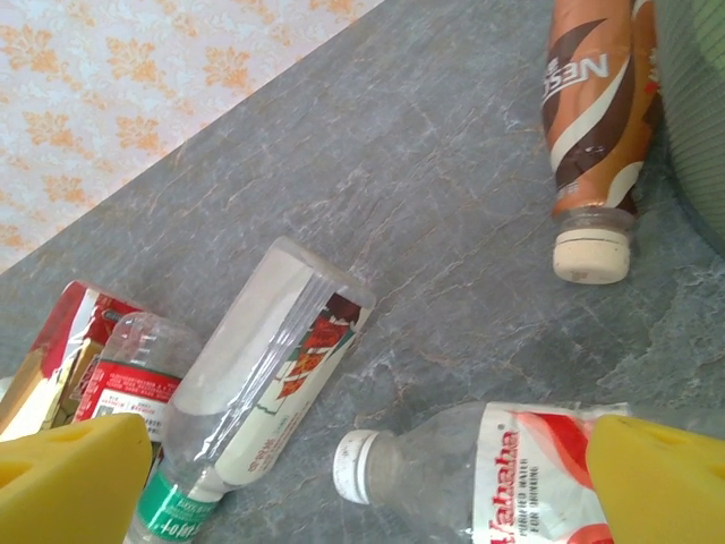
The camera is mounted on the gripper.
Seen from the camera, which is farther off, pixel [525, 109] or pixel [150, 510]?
pixel [525, 109]

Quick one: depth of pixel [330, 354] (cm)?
about 24.5 centimeters

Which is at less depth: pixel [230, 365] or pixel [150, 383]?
pixel [230, 365]

